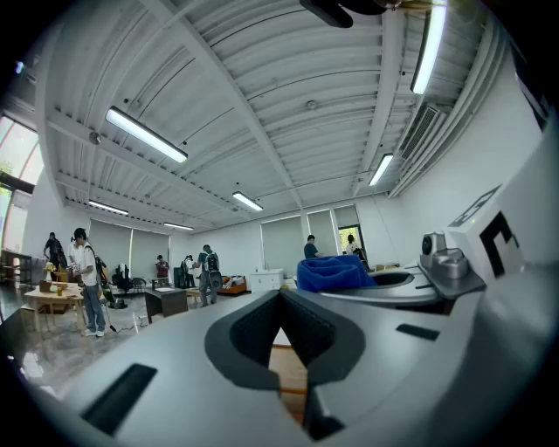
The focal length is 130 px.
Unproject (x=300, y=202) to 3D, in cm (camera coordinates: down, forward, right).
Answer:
(-71.5, 408.7, 70.2)

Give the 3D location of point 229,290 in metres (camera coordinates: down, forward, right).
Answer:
(2.117, 3.877, -1.586)

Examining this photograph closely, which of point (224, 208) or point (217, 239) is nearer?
point (224, 208)

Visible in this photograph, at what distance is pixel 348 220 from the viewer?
4.047m

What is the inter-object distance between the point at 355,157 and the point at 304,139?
129.4 centimetres

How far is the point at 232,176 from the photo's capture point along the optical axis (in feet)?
8.540

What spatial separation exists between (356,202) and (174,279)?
279.94 inches

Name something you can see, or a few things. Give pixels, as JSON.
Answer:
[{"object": "blue cloth", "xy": [334, 272]}]

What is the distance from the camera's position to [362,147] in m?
2.105

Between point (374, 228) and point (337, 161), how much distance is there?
253.4cm

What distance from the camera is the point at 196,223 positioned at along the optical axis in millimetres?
4580

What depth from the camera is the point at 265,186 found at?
3.149m

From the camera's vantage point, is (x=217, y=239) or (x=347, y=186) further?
(x=217, y=239)

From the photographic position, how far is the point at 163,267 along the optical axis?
3.916 meters

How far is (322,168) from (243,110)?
206.3 cm

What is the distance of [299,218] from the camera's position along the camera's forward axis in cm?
457.6

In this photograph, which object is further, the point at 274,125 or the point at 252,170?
the point at 252,170

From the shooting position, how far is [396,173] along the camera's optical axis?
2.814 meters
